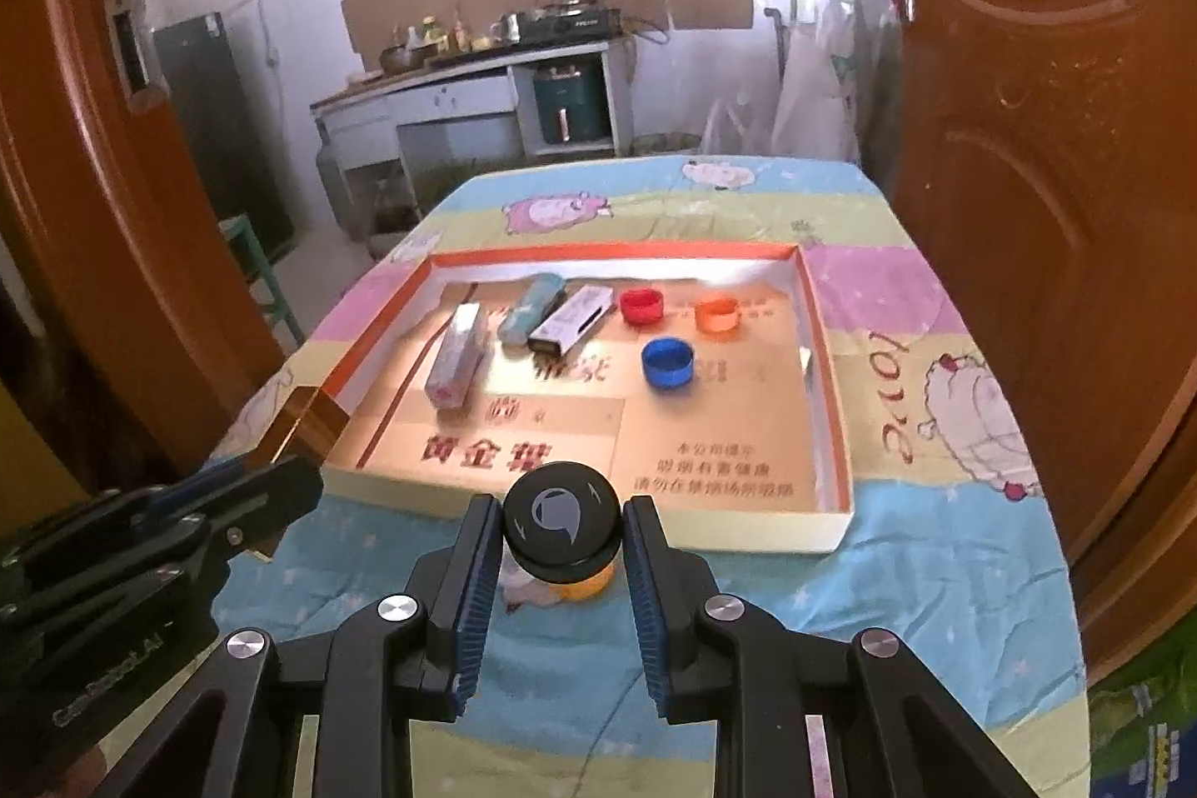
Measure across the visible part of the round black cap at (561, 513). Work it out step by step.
Real size ≈ 3.0 cm
Edge pixels: (561, 461), (561, 582)
Size in pixels = 582 − 461 = 121 px
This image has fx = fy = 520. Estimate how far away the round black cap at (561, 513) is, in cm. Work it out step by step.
Distance from the camera = focal length × real size ÷ size in pixels = 520 × 3.0 ÷ 121 = 12.9 cm
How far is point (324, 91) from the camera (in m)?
2.138
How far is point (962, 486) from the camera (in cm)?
20.3
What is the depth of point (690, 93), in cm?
178.3
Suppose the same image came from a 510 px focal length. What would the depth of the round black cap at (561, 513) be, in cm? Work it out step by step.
Distance from the camera = focal length × real size ÷ size in pixels = 510 × 3.0 ÷ 121 = 12.6 cm
